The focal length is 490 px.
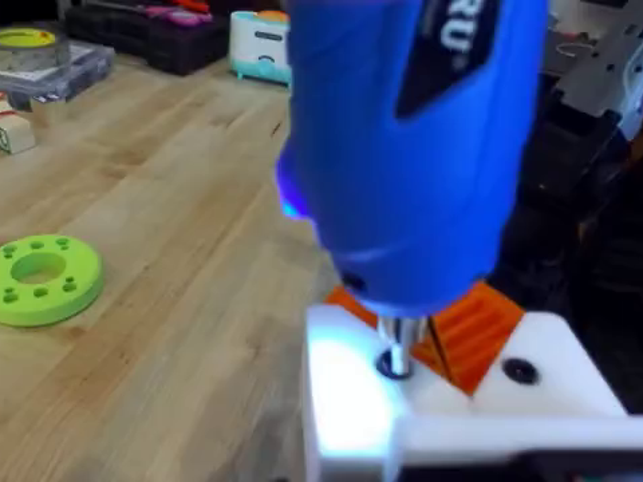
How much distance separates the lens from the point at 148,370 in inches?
12.77

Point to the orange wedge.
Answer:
(472, 328)

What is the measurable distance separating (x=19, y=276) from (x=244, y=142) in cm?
33.0

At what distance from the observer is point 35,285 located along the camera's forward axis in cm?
34.1

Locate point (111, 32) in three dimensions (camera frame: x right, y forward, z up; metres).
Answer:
(-0.335, 0.760, 0.333)

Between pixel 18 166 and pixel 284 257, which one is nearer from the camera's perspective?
pixel 284 257

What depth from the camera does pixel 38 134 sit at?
551 mm

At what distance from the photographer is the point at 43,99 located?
1.821 ft

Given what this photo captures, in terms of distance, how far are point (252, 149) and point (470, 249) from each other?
0.518m

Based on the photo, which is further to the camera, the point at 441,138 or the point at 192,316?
the point at 192,316

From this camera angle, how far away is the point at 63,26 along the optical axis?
78.8 centimetres

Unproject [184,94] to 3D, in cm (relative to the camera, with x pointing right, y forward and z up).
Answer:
(-20.3, 71.1, 21.7)

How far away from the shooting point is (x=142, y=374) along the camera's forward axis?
0.321 metres

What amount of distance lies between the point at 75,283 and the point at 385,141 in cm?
32.2

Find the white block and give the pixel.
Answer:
(450, 410)

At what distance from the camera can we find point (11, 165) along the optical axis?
19.38 inches

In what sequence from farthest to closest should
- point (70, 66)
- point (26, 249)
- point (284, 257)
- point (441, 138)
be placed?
point (70, 66)
point (284, 257)
point (26, 249)
point (441, 138)

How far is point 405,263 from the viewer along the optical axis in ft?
0.376

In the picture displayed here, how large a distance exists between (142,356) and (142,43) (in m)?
0.592
